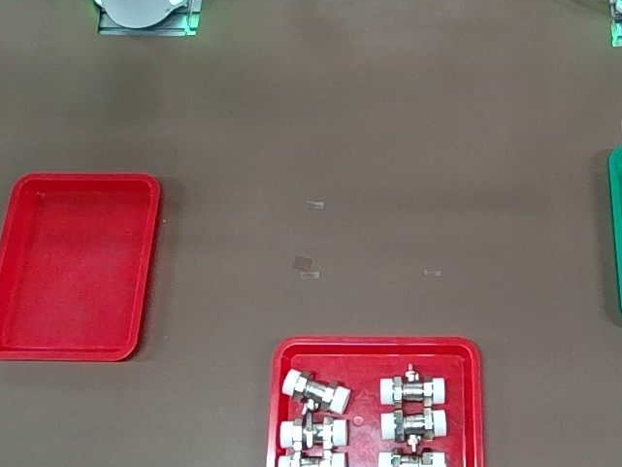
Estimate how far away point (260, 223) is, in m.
1.139
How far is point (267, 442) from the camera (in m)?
0.989
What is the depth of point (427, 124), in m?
1.199
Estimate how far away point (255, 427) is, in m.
1.019
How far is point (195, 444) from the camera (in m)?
1.013
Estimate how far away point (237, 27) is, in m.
1.272
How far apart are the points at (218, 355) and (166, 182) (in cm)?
34.3
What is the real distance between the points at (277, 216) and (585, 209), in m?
0.557
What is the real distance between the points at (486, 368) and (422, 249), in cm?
23.4
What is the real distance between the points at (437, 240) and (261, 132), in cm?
39.3
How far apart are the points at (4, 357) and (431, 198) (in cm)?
76.4
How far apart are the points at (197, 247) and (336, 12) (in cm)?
54.6
